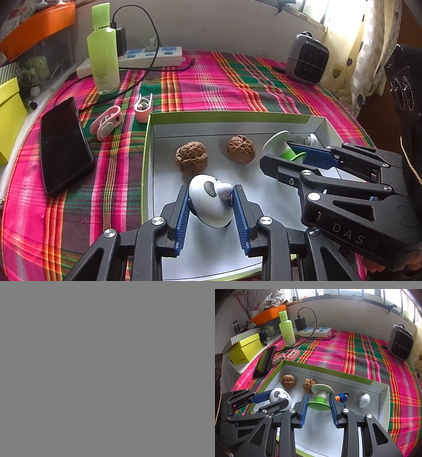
Seen from the camera, the surface at (254, 365) lies at a depth of 10.1 inches.
Of the two, the surface at (306, 372) and the white knob at (364, 400), the one nearest the camera is the white knob at (364, 400).
From where the picture was taken, the surface at (296, 359) is about 9.2 inches away.
The z-distance from the camera to the surface at (348, 413) is 2.8 inches.
As the crow flies, the surface at (254, 365) to the surface at (348, 413) is 14.3 inches.
Of the surface at (306, 385) and the surface at (257, 422), the more remote from the camera is the surface at (306, 385).
In this image, the depth of the surface at (289, 414) is roughly 2.8 inches.
